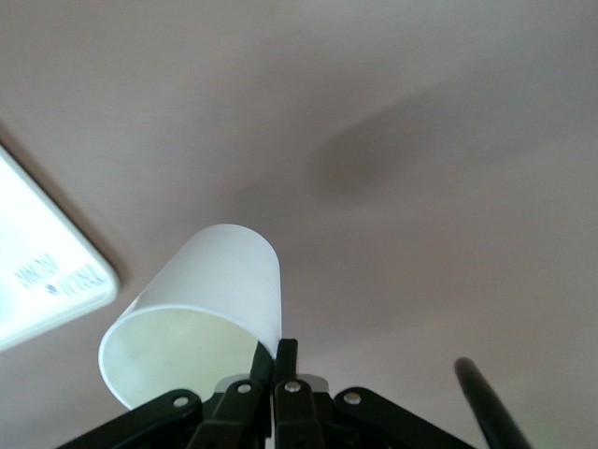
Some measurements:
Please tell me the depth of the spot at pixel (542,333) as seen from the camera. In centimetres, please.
Roughly 31.6cm.

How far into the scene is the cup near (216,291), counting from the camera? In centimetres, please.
Roughly 14.2cm from the viewpoint.

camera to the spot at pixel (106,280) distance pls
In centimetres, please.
The depth is 36.0cm.

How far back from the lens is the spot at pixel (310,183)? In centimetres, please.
That's 28.2cm.

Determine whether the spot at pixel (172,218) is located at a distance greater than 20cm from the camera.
Yes

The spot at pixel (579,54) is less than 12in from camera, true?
Yes

